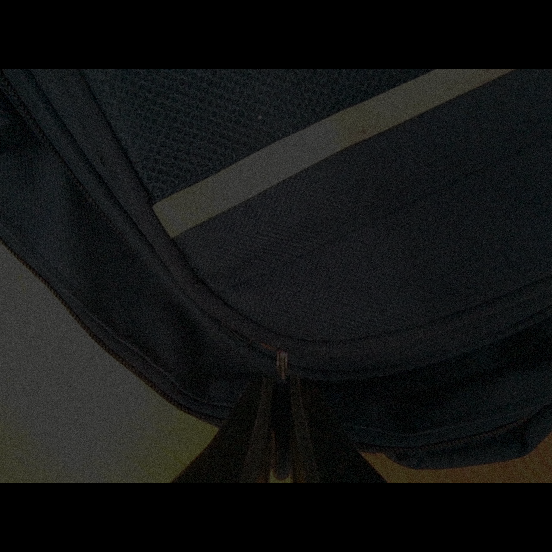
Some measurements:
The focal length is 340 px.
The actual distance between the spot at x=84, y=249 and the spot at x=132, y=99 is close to 6.3cm.
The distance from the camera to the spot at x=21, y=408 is 16.0cm.
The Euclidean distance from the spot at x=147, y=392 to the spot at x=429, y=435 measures 12.9cm.
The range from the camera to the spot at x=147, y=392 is 16.8cm.
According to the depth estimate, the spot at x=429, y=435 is 12.7cm from the camera.
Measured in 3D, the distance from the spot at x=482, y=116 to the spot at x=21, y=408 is 21.7cm.
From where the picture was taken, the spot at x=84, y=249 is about 12.4cm away.
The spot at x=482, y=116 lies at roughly 8.9cm from the camera.
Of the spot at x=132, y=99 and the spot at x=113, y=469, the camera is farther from the spot at x=113, y=469.
